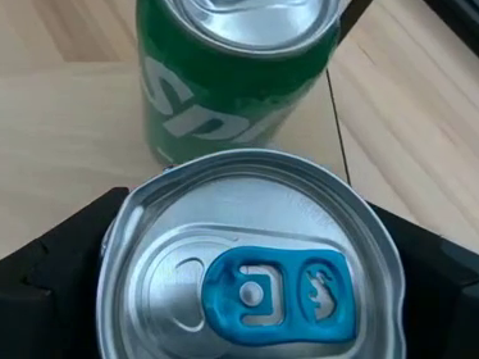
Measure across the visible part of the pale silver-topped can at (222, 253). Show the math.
Physical size ≈ 5.1 cm
Opposite edges: (103, 253), (397, 253)
Apparent size = 397 − 103 = 294 px
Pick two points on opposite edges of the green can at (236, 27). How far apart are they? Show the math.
Physical size ≈ 5.8 cm
Opposite edges: (137, 36), (337, 18)
Apparent size = √((337 − 137)² + (36 − 18)²) = 201 px
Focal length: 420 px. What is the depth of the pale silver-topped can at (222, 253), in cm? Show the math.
Distance = focal length × physical size ÷ apparent size = 420 × 5.1 ÷ 294 = 7.3 cm
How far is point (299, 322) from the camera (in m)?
0.062
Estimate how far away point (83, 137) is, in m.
0.223
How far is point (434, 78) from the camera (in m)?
0.311
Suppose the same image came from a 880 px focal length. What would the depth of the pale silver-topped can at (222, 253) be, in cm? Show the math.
Distance = focal length × physical size ÷ apparent size = 880 × 5.1 ÷ 294 = 15.3 cm
